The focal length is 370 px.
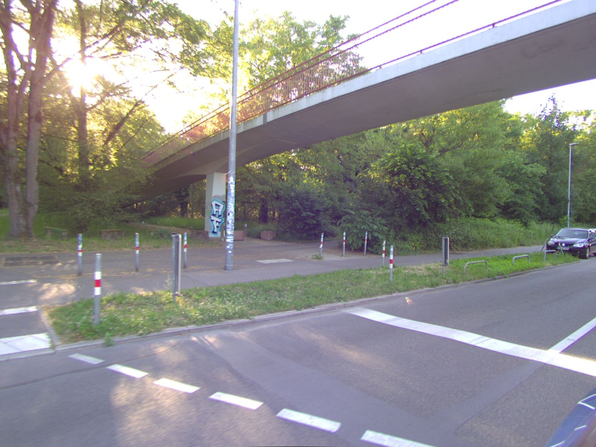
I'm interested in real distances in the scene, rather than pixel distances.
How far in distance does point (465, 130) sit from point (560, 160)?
28950 mm

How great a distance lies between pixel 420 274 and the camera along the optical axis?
9994 mm

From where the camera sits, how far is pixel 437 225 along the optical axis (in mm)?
16742

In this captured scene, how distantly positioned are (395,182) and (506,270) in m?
6.44

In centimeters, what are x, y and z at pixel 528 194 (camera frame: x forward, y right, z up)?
(2941, 1876, 222)

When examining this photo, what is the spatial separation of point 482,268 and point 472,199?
712cm

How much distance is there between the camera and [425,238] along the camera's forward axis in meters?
17.0

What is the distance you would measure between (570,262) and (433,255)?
213 inches

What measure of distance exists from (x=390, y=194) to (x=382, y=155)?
5.63m

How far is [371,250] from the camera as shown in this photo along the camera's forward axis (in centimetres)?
1617

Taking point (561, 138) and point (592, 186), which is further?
point (592, 186)

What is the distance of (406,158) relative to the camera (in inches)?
691

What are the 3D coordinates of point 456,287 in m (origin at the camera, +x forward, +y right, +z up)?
(9.11, 4.03, -1.50)

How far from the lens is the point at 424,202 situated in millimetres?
18038

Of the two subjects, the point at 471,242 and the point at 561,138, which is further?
the point at 561,138

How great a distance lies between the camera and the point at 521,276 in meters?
11.1

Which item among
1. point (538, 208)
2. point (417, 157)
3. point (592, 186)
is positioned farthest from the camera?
point (592, 186)

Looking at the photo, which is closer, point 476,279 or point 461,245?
point 476,279

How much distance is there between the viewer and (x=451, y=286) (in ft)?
29.9

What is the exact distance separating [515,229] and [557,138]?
2092 centimetres

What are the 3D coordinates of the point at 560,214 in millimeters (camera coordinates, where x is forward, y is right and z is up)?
(34177, 24802, 849)

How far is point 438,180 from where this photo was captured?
17.1m

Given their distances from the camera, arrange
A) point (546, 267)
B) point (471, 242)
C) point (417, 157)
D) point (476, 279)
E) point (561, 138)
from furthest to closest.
point (561, 138) > point (471, 242) > point (417, 157) > point (546, 267) > point (476, 279)
